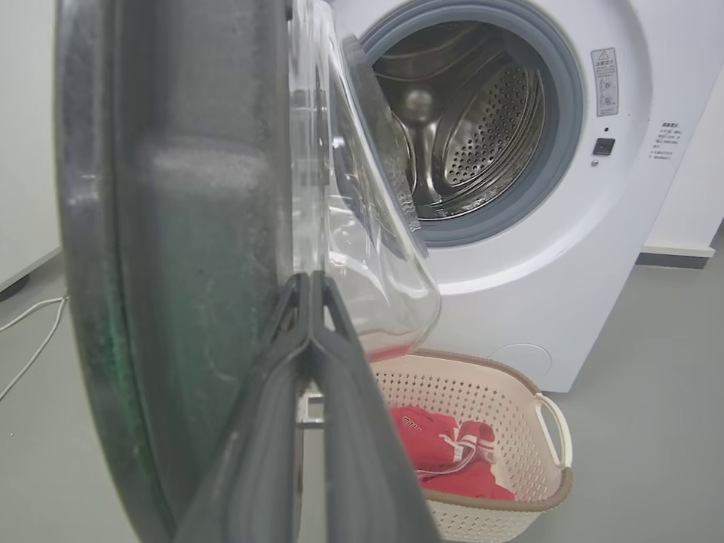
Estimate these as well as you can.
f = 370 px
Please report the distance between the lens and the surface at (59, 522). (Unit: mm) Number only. 492
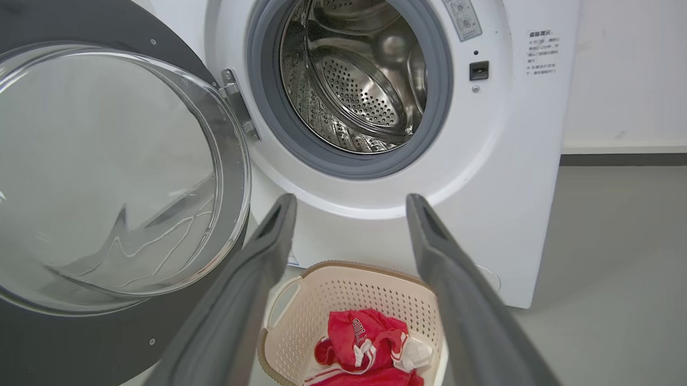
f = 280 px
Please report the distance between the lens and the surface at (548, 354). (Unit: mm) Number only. 489
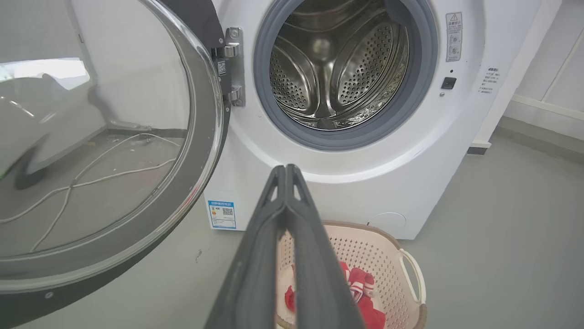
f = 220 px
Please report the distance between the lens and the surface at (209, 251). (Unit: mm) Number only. 635
